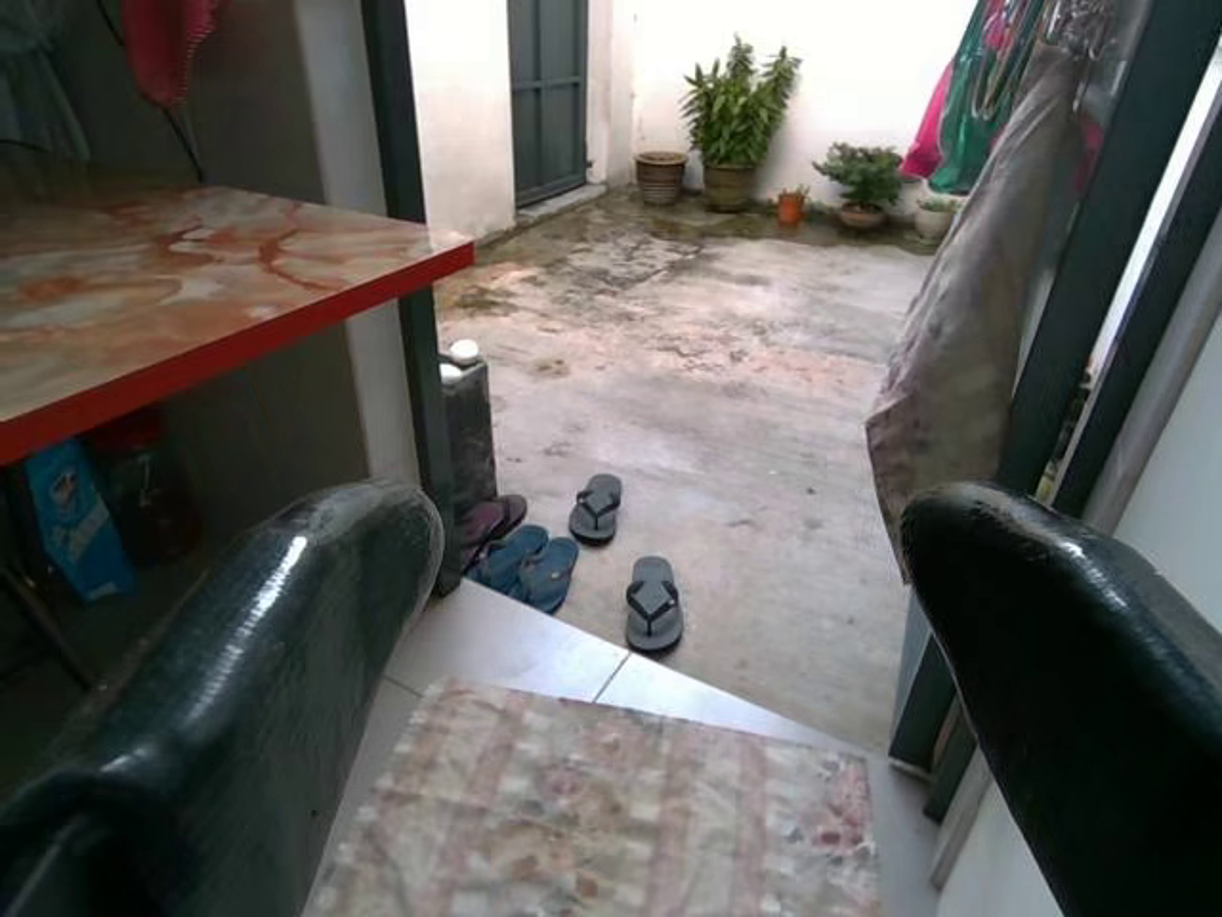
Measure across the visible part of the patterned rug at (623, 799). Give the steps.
True size ≈ 64.5 cm
Opposite edges: (371, 799), (867, 799)
Apparent size = 867 − 371 = 496 px
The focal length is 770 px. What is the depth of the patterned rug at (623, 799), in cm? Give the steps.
Depth = focal length × true size ÷ apparent size = 770 × 64.5 ÷ 496 = 100.1 cm
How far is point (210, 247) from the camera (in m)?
0.60
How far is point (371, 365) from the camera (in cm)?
103.2
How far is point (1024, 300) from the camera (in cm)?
71.0
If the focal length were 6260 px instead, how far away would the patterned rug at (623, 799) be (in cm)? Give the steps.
Depth = focal length × true size ÷ apparent size = 6260 × 64.5 ÷ 496 = 814.1 cm
